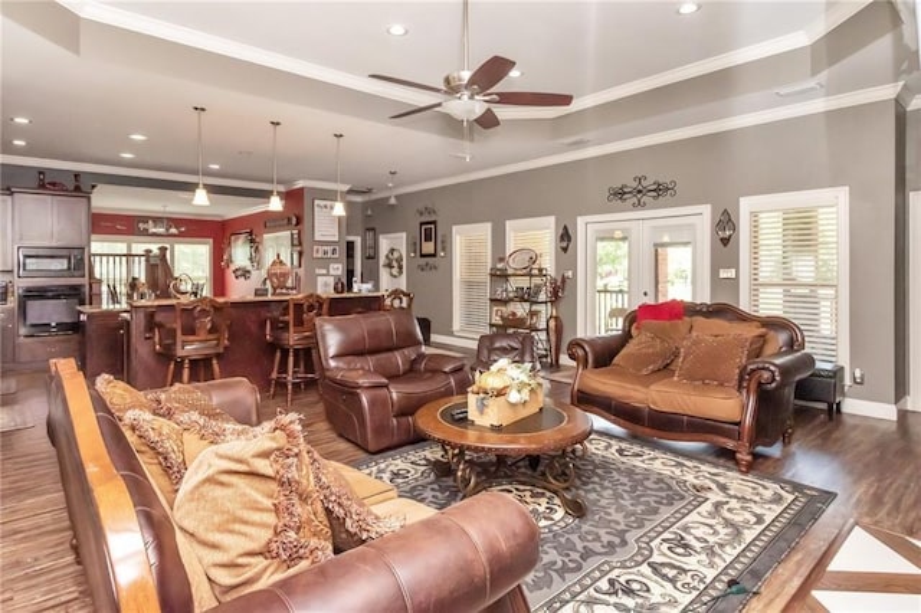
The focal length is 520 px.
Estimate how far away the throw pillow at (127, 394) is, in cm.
167.8
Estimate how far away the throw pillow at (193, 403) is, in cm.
224.4
